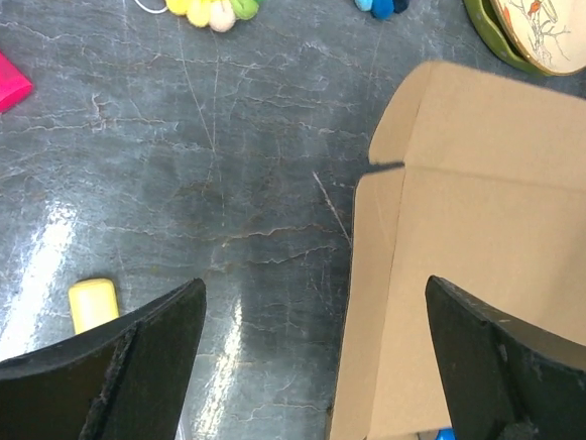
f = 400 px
1. Say how far the tool tip is from the box at x=509, y=199.
19.3 centimeters
2. Is the gripper to the left of the yellow highlighter at x=93, y=297 in the image? Reply YES or NO.
NO
3. In the direction the gripper is pointing, how far off is the yellow highlighter at x=93, y=297?
3.8 centimeters
